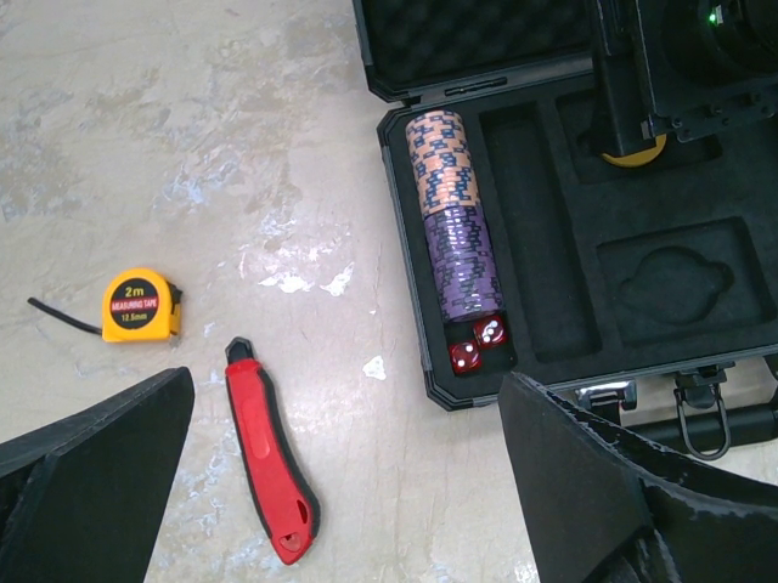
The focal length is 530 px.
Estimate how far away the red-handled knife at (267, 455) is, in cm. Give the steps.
Real span ≈ 15.5 cm
Edge pixels: (227, 347), (304, 552)
Span in the image = √((304 - 227)² + (552 - 347)²) = 219 px
Distance = focal length · real span / span in the image = 530 · 15.5 / 219 = 37.5 cm
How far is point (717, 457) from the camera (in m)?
0.325
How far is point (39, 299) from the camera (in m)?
0.433
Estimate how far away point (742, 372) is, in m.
0.350
